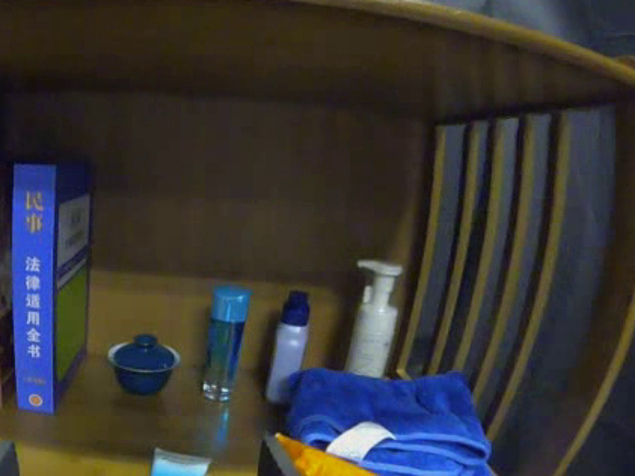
Comparing the countertop at column 74, row 439 with the pump bottle at column 374, row 320, the nearer to the camera is the countertop.
Relative to the camera, the dark blue lidded cup at column 144, row 363 is deeper than the folded blue towel at column 397, row 430 by 10.6 cm.
The distance from the camera to the white bottle at column 287, row 348 is 48.7 cm.
